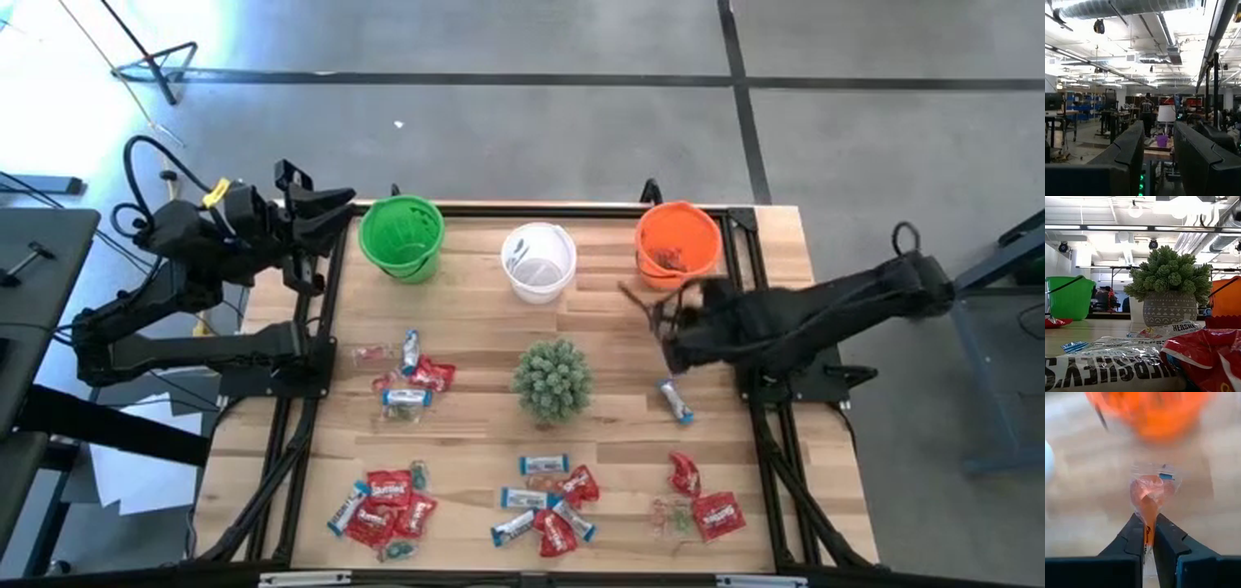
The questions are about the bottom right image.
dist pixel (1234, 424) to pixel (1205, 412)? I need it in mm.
About 48 mm
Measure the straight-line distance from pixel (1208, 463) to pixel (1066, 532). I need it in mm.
About 265 mm
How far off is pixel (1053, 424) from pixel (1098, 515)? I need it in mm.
About 215 mm
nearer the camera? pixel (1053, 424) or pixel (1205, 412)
Pixel (1205, 412)
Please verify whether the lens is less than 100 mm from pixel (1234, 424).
Nope
